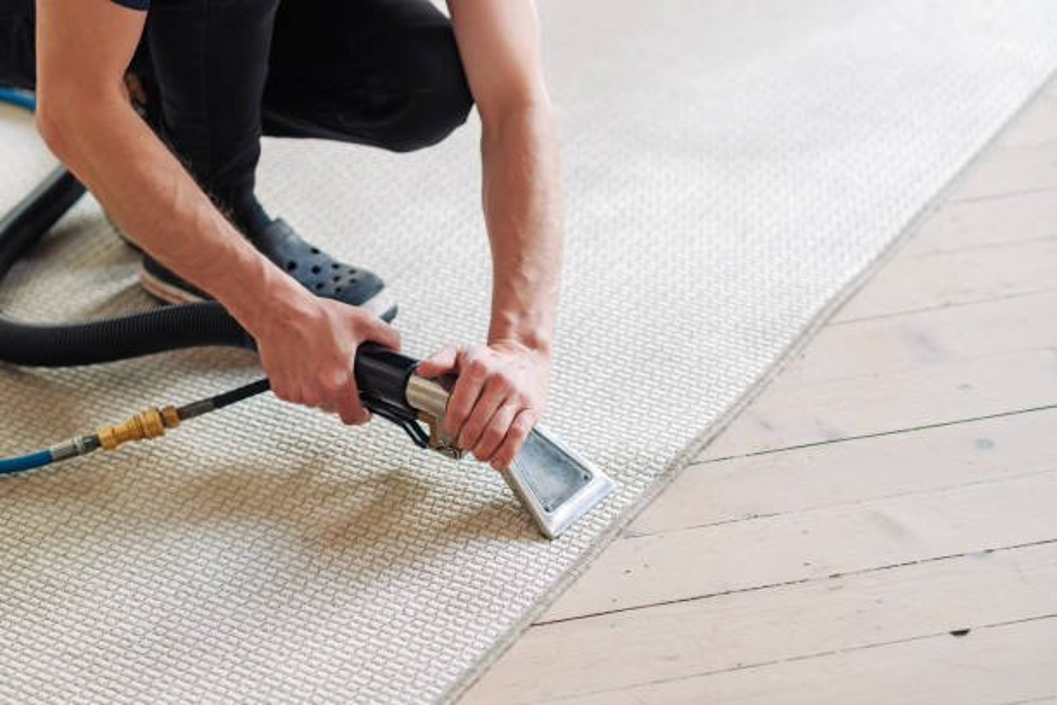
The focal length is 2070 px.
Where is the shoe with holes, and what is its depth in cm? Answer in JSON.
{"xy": [294, 266], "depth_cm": 198.6}
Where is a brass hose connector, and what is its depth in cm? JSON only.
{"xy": [139, 427], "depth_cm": 183.7}
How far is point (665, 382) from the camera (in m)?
1.91
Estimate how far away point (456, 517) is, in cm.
179.0
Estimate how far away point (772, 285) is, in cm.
202.9
